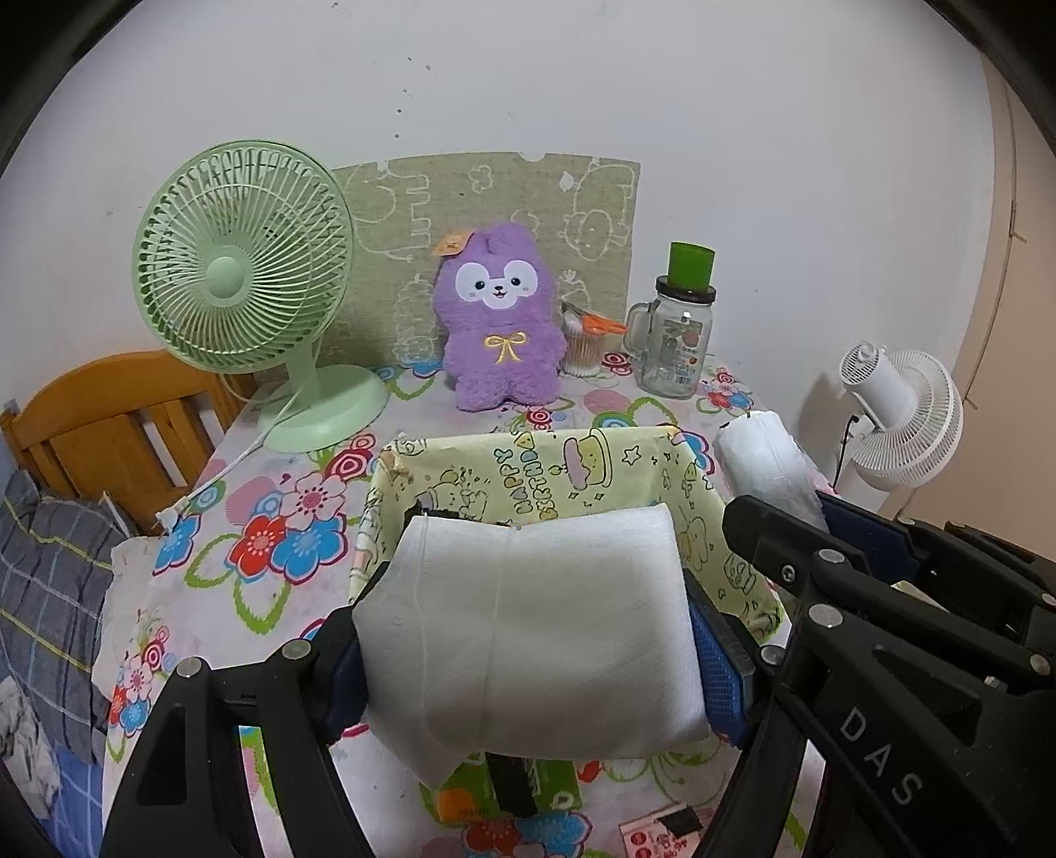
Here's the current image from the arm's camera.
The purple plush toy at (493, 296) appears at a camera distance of 40.7 centimeters.
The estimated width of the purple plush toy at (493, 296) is 11.9 centimeters.
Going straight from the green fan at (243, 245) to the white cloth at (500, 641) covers 32.2 centimeters.
